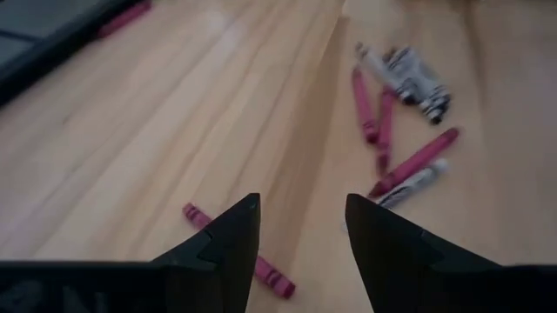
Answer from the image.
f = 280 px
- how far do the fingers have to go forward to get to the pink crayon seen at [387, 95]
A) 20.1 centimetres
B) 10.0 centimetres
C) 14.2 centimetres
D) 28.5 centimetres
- C
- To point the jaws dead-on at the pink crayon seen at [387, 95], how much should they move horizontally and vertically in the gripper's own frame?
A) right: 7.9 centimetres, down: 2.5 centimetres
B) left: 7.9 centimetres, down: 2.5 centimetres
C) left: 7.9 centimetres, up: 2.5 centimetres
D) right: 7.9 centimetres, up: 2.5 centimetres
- D
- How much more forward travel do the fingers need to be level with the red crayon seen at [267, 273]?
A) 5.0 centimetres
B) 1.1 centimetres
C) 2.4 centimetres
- C
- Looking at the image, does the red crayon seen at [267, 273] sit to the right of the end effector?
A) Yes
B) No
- B
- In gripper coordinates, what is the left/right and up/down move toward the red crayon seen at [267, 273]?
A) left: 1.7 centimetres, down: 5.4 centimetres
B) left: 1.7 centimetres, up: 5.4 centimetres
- A
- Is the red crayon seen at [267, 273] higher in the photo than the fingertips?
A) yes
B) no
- B
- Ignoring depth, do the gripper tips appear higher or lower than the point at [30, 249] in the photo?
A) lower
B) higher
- B
